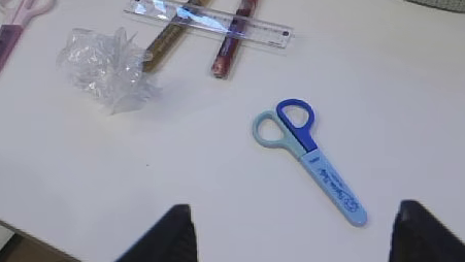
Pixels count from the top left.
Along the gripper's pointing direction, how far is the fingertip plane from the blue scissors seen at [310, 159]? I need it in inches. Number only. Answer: 9.3
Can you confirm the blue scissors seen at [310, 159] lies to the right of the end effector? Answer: yes
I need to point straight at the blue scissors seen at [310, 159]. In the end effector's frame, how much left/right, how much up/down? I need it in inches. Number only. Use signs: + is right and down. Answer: 0.7, 4.7
